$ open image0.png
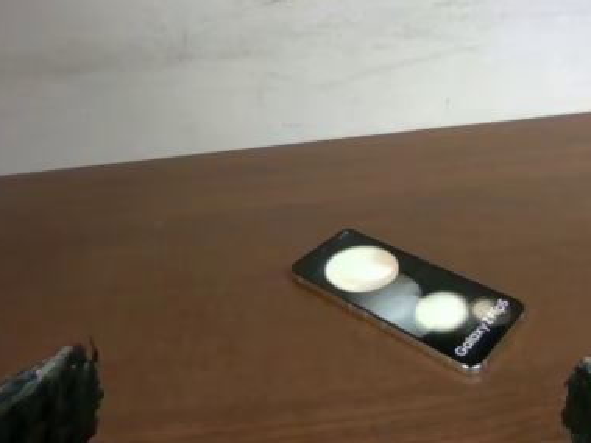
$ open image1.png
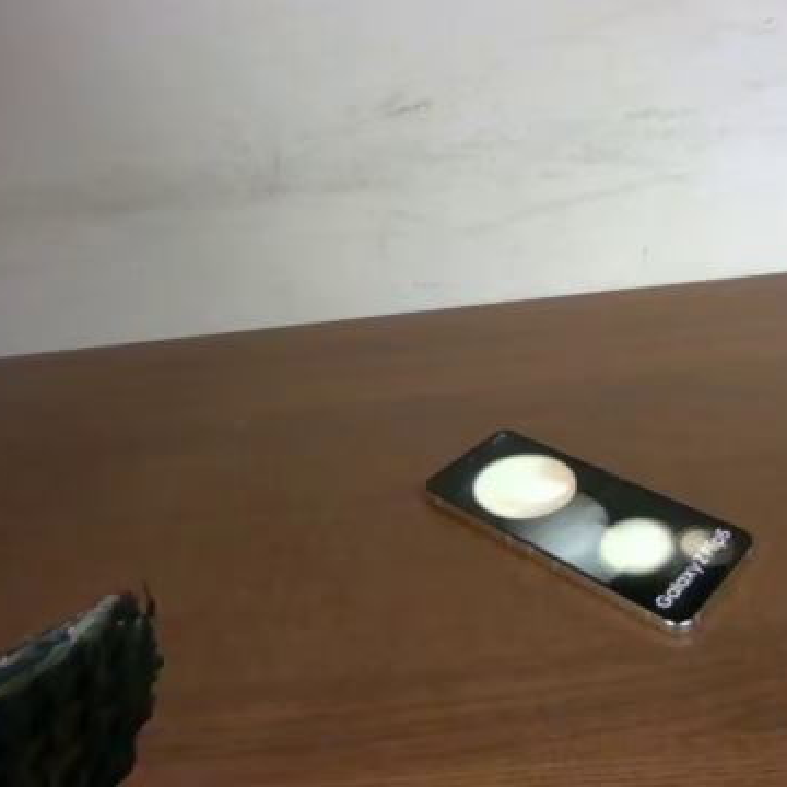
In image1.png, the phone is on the right.
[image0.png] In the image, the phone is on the right.
